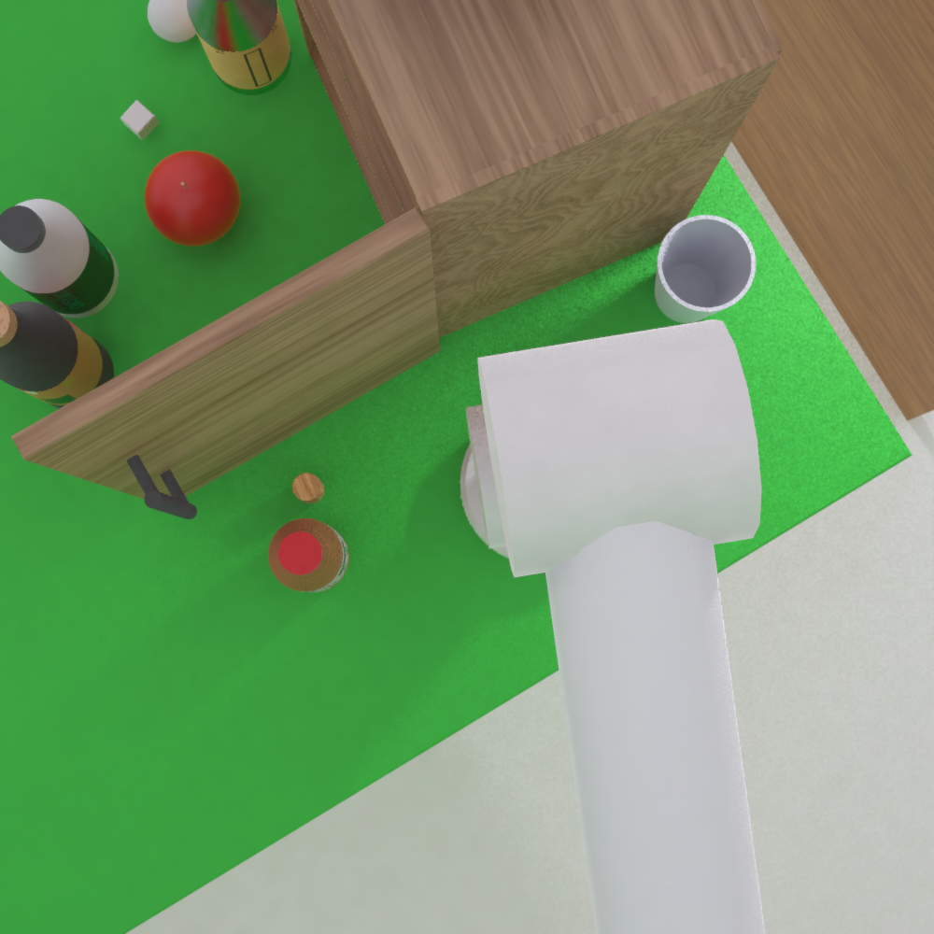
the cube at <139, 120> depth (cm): 122
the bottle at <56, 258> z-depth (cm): 110
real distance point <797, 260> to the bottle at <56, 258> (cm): 114
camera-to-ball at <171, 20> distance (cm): 121
